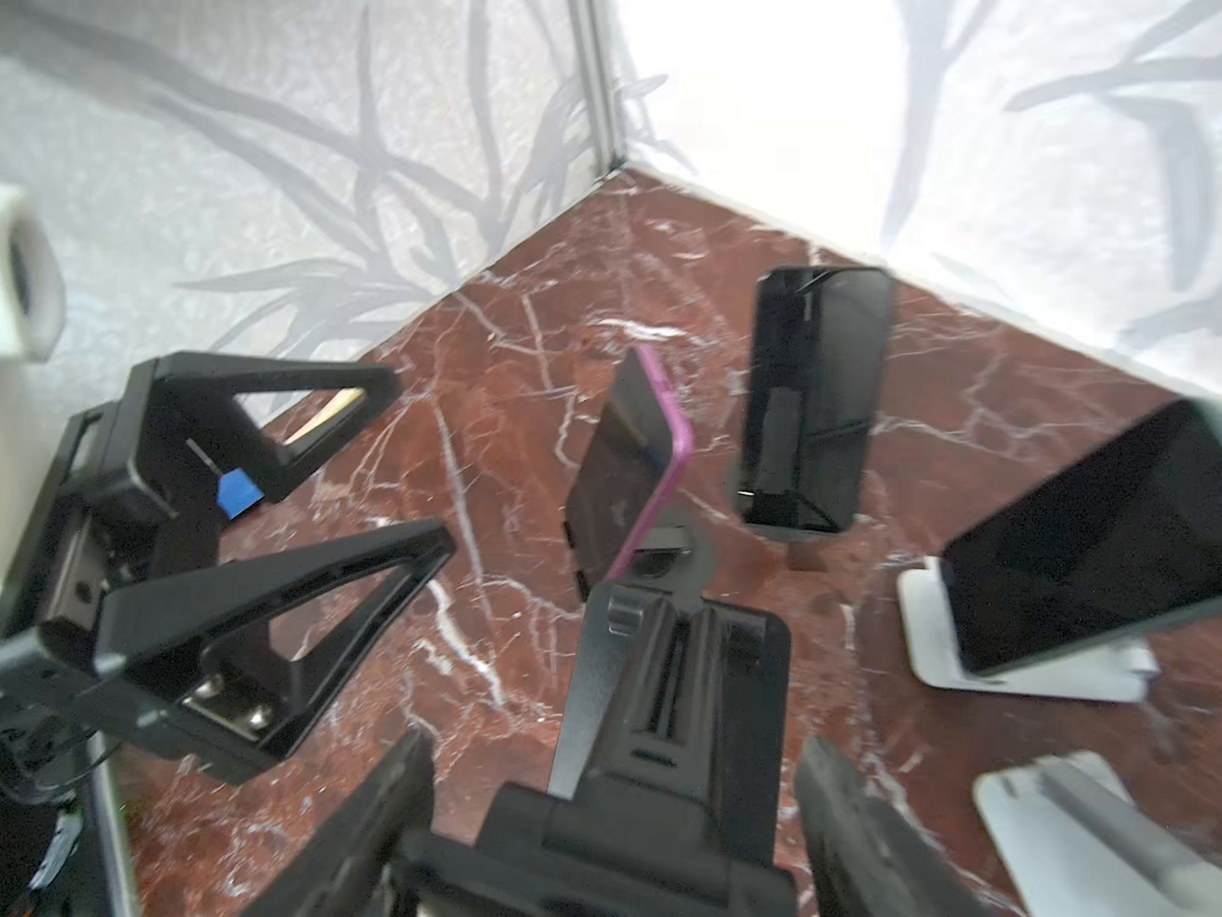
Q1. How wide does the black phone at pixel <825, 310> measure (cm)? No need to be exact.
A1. Roughly 7 cm.

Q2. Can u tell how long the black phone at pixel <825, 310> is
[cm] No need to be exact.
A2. I'd say 15 cm.

